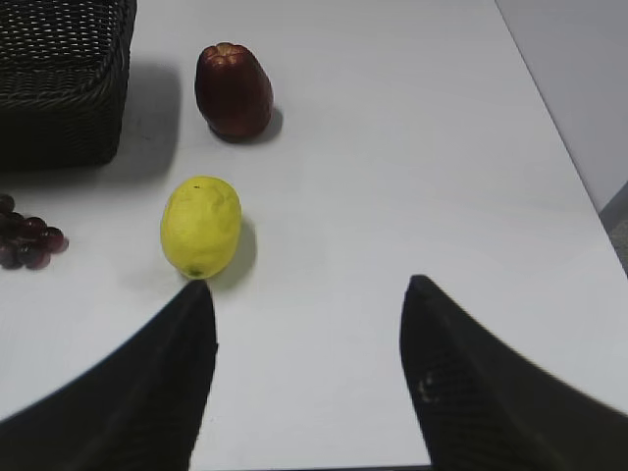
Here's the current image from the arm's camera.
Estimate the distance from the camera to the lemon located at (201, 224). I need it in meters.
0.306

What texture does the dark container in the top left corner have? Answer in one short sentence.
It has a fine, woven or mesh-like texture.

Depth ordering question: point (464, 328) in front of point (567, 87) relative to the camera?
Yes.

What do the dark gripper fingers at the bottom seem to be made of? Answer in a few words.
Black plastic or rubber

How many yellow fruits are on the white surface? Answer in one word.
One

